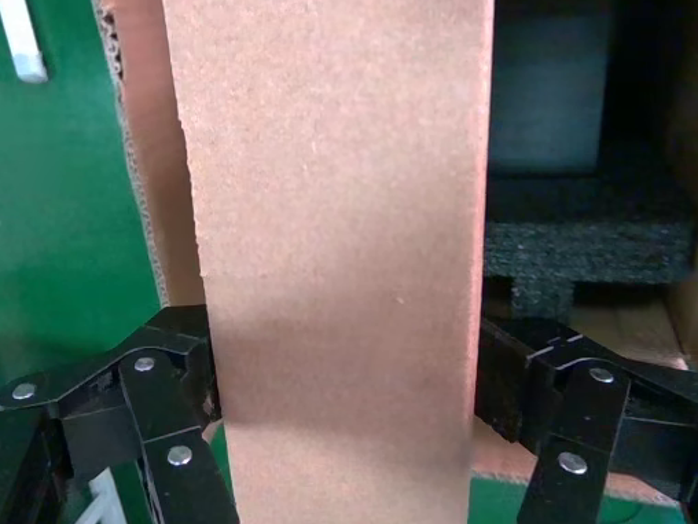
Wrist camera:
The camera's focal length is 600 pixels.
Input: I need to know: is pixel <656, 83> nearer the camera than pixel <50, 55> is? Yes or no?
Output: Yes.
Input: Tell me the distance from the viewpoint to pixel <21, 233>.
Output: 1.48 metres.
Input: Tell me the distance from the camera to pixel <686, 288>.
Output: 0.41 metres.
Input: In this picture, how far from the camera is pixel <521, 175>?
Output: 0.48 metres.
Input: Would you say pixel <95, 195> sits under 2.8 metres away from the camera? Yes or no?
Output: Yes.
Input: From the camera, how far is pixel <116, 312>?
Output: 1.54 metres.
Input: Report the point-to-point distance between pixel <95, 195> and pixel <50, 55>.
Output: 0.33 metres.
